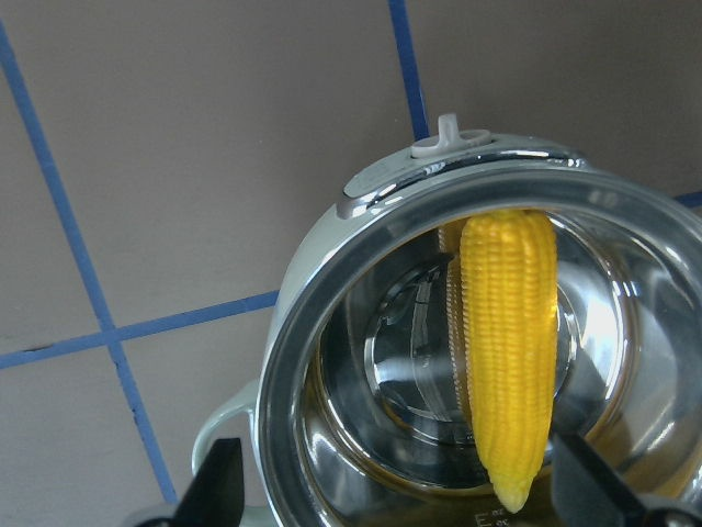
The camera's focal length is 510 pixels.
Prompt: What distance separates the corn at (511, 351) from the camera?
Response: 25.7 cm

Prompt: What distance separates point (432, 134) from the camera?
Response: 32.1 cm

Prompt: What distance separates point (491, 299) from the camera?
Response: 25.1 cm

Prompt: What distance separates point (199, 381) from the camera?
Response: 35.5 cm

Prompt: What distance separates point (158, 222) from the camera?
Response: 32.8 cm

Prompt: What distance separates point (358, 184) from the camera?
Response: 23.0 cm

